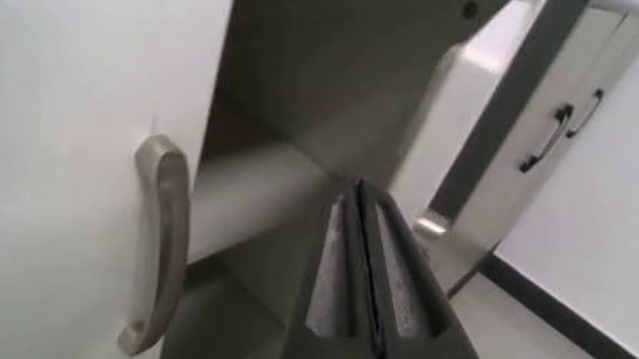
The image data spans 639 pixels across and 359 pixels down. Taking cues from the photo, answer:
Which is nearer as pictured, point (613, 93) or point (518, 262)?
point (613, 93)

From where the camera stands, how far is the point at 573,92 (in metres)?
0.677

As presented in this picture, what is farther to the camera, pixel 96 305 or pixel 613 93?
pixel 613 93

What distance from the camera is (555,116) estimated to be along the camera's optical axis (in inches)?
26.87

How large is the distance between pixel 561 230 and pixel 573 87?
0.611m

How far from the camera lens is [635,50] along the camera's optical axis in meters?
0.907

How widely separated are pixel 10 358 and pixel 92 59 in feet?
0.324

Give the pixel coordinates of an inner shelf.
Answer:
(249, 188)

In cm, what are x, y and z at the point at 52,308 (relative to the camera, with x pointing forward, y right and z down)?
(15.2, -8.9, 4.3)

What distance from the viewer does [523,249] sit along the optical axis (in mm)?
1223

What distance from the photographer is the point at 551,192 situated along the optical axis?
1145 millimetres

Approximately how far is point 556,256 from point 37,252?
1.252 m

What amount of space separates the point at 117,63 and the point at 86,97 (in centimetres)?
1.4

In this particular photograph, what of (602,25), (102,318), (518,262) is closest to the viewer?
(102,318)

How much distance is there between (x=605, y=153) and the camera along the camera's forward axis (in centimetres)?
105.0

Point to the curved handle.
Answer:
[173,245]

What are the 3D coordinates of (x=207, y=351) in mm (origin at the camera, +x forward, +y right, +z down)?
(549, -135, 207)

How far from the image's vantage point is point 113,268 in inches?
6.60

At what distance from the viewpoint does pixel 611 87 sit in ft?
3.203
